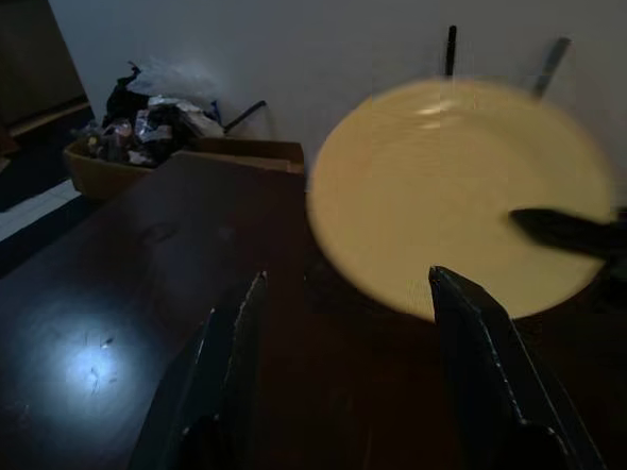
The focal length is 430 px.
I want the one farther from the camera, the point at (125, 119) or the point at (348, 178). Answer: The point at (125, 119).
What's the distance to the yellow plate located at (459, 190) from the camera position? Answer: ~30.9 cm.
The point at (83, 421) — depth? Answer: ~32.0 cm.
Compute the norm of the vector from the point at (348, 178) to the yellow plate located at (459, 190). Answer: ~8.0 cm.
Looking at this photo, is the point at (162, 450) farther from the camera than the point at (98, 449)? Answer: No.
